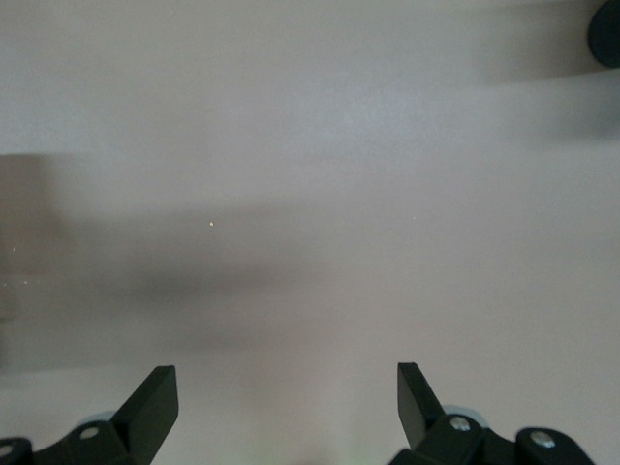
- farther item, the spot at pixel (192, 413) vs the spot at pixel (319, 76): the spot at pixel (192, 413)
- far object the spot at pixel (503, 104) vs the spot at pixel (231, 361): the spot at pixel (231, 361)
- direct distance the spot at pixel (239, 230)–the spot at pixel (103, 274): 23.0 centimeters
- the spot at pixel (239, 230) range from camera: 57.2 centimeters
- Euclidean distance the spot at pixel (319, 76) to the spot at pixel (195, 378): 51.6 centimeters
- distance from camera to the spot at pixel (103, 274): 58.6 centimeters
